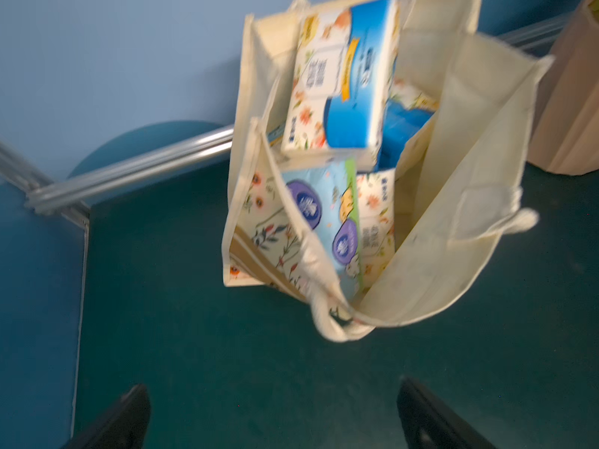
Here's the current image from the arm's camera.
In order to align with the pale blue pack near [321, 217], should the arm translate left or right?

Right.

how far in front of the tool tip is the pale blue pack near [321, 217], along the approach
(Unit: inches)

~5.0 in.

